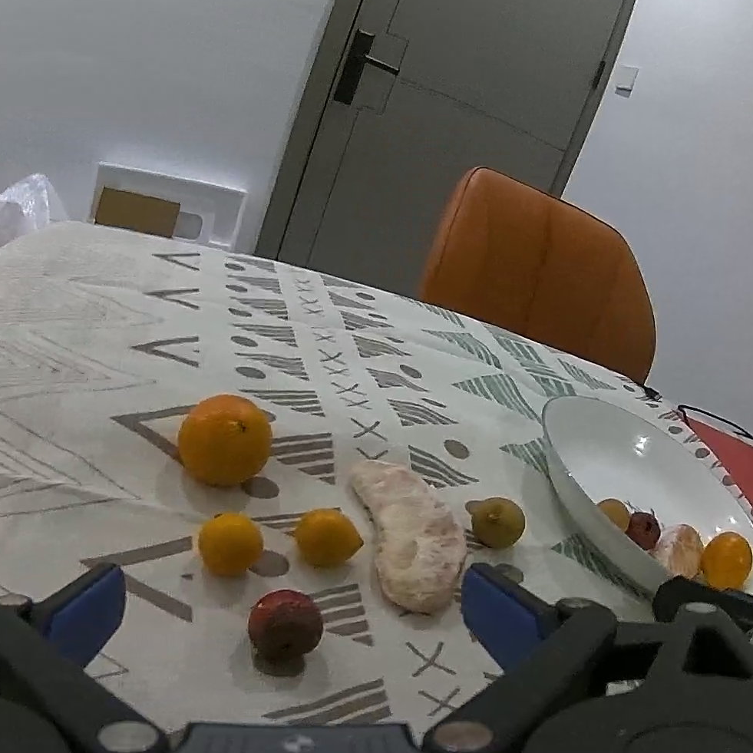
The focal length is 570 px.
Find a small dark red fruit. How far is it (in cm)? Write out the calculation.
Location: (285, 625)
Endpoints: (250, 643), (320, 608)
Size in pixels = sqrt((320 - 250)^2 + (643 - 608)^2) = 78 px
Physical size ≈ 2.7 cm
Distance from the camera = focal length * physical size / size in pixels = 570 * 2.7 / 78 = 19.7 cm
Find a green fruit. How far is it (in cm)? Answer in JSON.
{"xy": [498, 521], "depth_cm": 27.8}
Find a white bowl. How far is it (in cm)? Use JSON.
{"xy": [594, 452], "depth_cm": 39.0}
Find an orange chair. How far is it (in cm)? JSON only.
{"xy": [540, 268], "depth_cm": 84.9}
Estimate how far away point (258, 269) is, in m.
0.516
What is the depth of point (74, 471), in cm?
23.8
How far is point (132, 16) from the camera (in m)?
1.275
